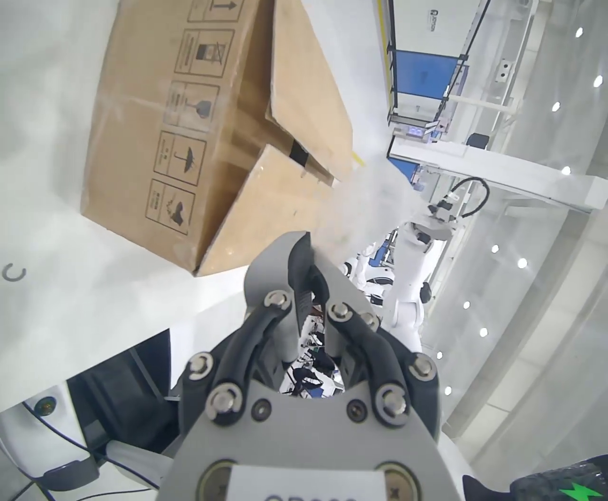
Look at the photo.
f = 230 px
<question>What is the Euclidean distance between the spot at pixel (278, 230) and the spot at pixel (443, 292)? I need it in centimeters.</question>
<answer>Approximately 703 centimetres.</answer>
<question>hey which is further back, the spot at pixel (443, 292) or the spot at pixel (508, 256)</question>
<answer>The spot at pixel (443, 292) is farther.</answer>
<question>distance from camera to the spot at pixel (158, 411)? I need it in centimeters.</question>
<answer>Approximately 75 centimetres.</answer>
